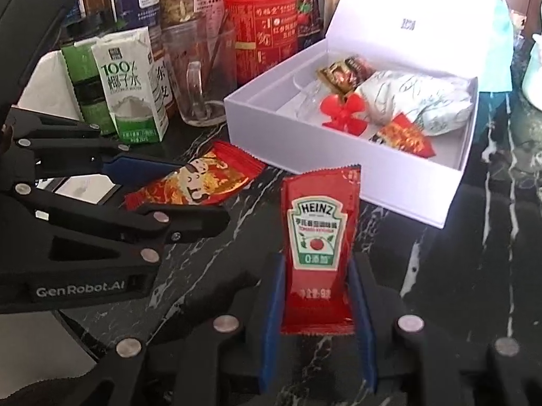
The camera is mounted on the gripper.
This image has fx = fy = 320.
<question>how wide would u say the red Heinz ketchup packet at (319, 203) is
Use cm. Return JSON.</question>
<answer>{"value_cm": 2.6}</answer>
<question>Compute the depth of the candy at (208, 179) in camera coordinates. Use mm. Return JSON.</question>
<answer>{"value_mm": 174}</answer>
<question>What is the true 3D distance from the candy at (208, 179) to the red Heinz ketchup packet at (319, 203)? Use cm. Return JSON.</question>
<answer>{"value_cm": 7.1}</answer>
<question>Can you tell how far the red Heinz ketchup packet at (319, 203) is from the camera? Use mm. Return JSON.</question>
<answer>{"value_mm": 138}</answer>
